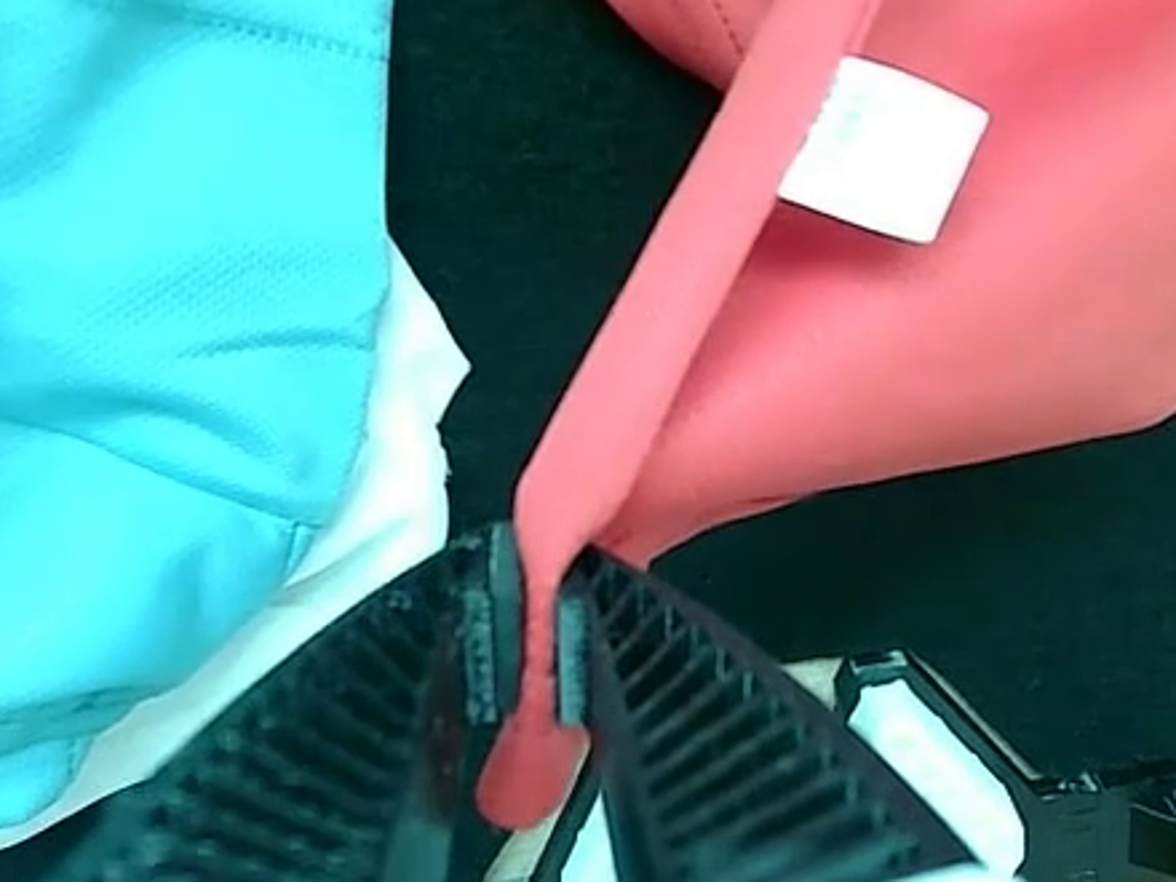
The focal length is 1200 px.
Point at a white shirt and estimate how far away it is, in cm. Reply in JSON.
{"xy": [418, 402], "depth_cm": 21.6}
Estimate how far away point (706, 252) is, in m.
0.139
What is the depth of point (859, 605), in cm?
25.6
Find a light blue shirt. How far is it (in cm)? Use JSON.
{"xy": [57, 252], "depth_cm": 16.8}
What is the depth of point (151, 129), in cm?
17.1
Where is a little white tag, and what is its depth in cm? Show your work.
Position in the image: (880, 145)
Opposite edges: (853, 224), (915, 79)
Apparent size = √((915 - 853)² + (224 - 79)²) = 158 px
True size ≈ 1.9 cm
Depth = focal length · true size / apparent size = 1200 · 1.9 / 158 = 14.4 cm
